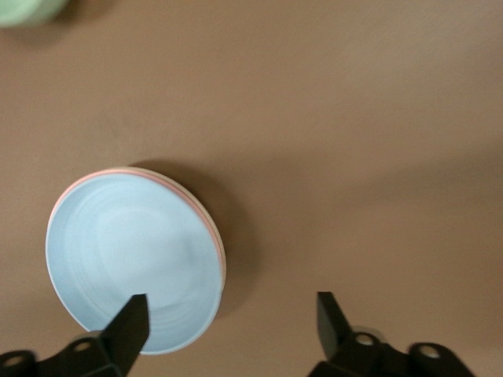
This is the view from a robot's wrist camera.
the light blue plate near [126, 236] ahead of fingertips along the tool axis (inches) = 6.1
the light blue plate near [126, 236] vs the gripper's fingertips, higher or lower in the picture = higher
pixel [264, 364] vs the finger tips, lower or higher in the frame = lower
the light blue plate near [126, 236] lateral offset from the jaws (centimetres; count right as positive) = -12.0
